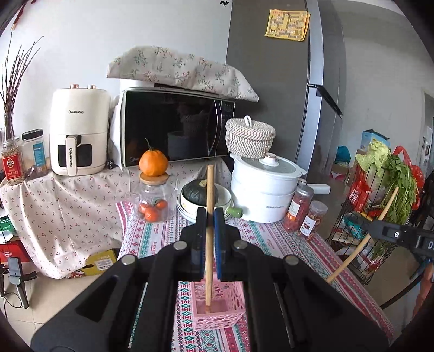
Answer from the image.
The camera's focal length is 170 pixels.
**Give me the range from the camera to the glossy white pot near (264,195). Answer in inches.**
17.3 in

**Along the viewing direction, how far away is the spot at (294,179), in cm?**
43.0 cm

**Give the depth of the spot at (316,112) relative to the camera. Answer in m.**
0.544 m

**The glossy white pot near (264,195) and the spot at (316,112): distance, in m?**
0.423 m

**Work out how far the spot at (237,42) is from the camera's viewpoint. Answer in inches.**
30.2 in

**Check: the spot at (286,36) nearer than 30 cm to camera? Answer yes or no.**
no

